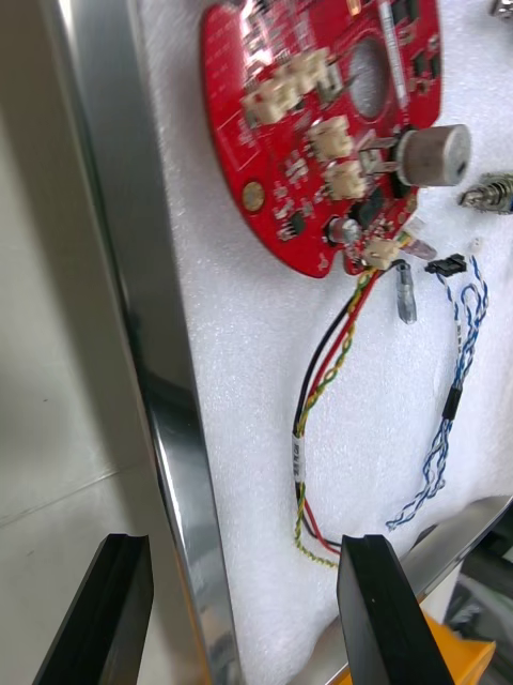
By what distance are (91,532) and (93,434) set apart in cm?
3.2

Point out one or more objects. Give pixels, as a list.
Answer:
- red circuit board (321,128)
- metal tray (117,268)

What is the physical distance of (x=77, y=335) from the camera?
0.333ft

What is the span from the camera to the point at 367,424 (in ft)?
0.70

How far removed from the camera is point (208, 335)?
0.419 feet

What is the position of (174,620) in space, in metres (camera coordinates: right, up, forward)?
(-0.029, -0.111, 0.168)

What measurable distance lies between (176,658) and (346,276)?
6.89 inches

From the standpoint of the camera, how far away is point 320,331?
16.2 centimetres

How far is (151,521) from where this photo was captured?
0.457 feet

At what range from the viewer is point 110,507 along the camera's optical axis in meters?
0.13

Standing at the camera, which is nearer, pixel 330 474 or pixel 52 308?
pixel 52 308

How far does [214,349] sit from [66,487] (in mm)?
56

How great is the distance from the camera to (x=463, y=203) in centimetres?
21.2

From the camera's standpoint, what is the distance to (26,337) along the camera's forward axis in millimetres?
92

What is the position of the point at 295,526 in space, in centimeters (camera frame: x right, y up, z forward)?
(2.3, -8.7, 20.0)

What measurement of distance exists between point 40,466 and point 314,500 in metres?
0.14

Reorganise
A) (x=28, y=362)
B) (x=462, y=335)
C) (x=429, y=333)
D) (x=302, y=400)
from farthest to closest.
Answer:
(x=462, y=335) → (x=429, y=333) → (x=302, y=400) → (x=28, y=362)

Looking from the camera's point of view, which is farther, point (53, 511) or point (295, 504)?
point (295, 504)
